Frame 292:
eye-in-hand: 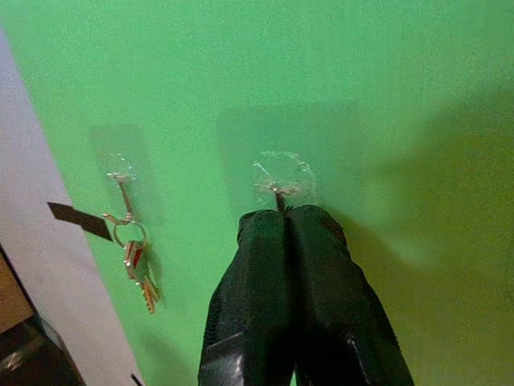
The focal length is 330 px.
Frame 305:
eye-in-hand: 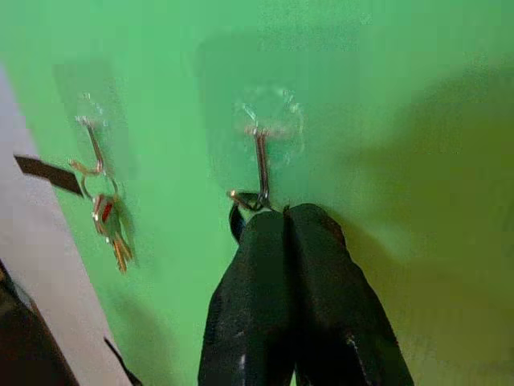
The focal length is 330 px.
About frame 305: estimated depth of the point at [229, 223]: 12.6 cm
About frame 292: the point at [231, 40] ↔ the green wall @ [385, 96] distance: 4.7 cm
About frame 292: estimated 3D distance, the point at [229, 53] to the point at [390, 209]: 6.4 cm
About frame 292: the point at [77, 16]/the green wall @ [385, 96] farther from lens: The point at [77, 16]
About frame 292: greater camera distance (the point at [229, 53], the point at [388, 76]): The point at [229, 53]
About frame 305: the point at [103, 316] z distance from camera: 29.1 cm
